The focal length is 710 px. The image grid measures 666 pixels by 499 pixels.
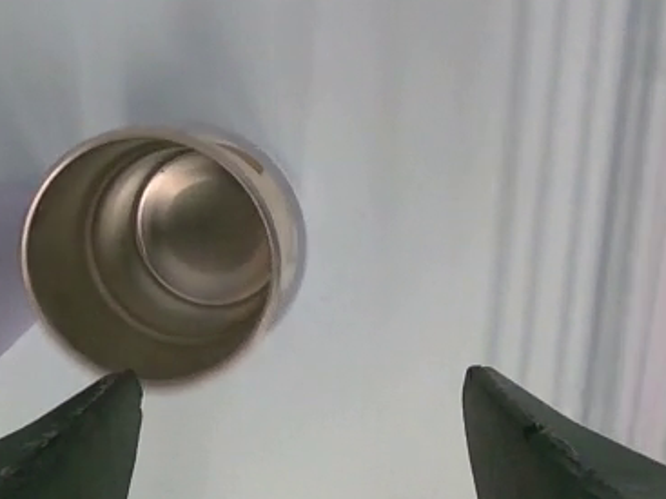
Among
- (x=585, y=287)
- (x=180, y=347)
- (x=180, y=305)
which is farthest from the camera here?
(x=585, y=287)

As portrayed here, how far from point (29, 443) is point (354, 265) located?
0.770ft

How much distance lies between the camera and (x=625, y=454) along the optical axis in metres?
0.094

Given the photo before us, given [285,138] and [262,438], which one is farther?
[262,438]

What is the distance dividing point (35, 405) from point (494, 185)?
24.6cm

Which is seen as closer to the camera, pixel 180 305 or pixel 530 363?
pixel 180 305

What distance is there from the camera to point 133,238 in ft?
0.964

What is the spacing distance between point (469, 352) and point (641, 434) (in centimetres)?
9.2

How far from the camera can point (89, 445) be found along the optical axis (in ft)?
0.363

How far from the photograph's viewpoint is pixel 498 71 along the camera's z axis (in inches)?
12.07

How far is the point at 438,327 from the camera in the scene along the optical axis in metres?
0.329

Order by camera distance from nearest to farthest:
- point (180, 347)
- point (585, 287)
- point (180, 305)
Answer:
point (180, 347) → point (180, 305) → point (585, 287)

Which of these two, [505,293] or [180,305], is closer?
[180,305]

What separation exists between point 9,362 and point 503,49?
0.272 metres

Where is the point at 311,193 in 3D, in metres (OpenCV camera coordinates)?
(-0.010, -0.025, 0.320)

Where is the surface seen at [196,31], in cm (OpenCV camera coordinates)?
(-5.9, -9.3, 30.9)

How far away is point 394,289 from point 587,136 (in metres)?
0.106

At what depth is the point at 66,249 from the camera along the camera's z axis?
0.238 meters

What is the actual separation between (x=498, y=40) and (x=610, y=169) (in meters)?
0.074

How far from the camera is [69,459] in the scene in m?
0.102

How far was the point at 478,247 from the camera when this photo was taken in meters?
0.321

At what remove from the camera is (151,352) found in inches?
9.71

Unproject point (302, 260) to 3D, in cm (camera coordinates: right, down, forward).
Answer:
(-1.4, 0.5, 32.5)
